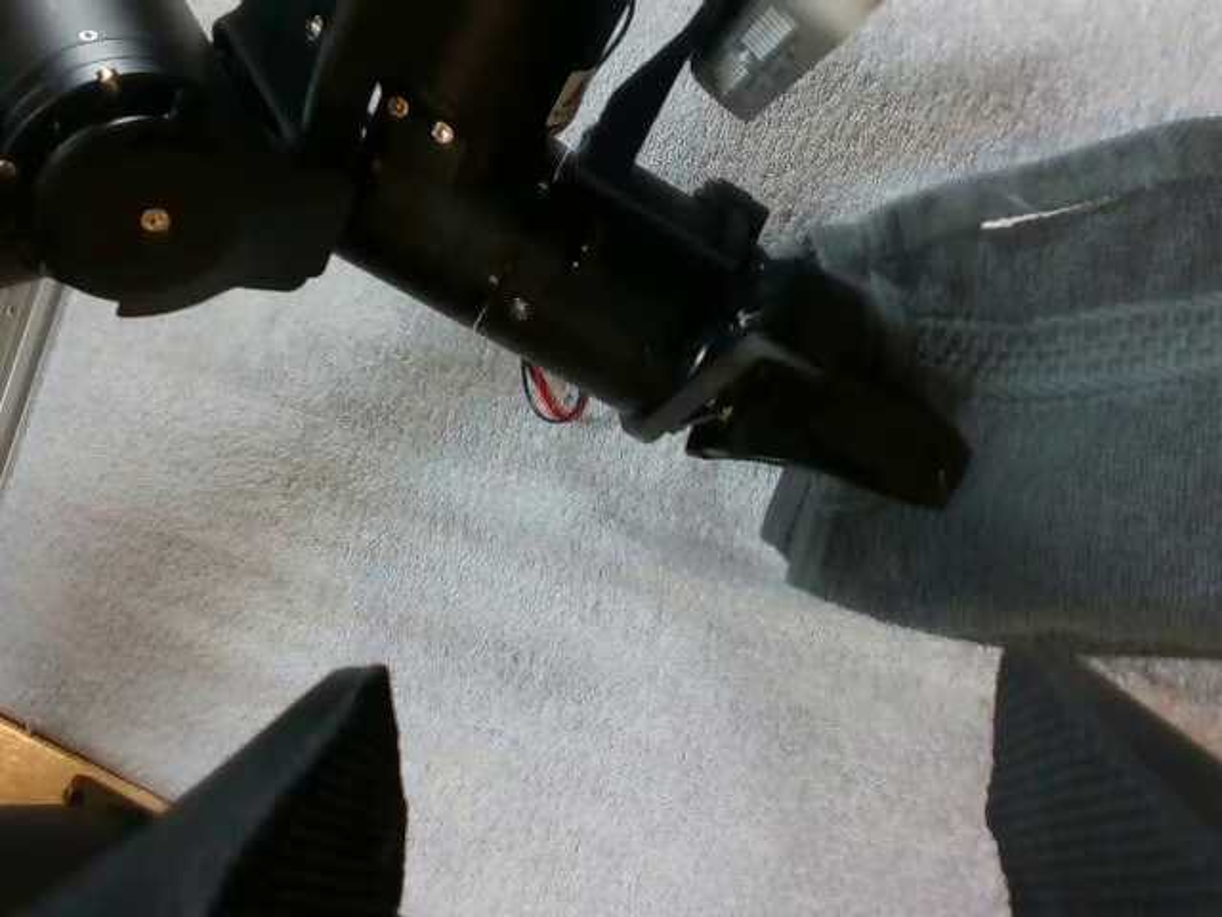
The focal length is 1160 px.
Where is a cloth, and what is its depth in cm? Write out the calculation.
Pixel: (1051, 291)
Edges: (993, 174), (993, 640)
Apparent size = 640 − 174 = 466 px
True size ≈ 15.4 cm
Distance from the camera = focal length × true size ÷ apparent size = 1160 × 15.4 ÷ 466 = 38.3 cm
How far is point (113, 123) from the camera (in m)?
0.23
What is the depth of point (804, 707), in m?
0.38
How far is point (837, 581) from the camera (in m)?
0.38
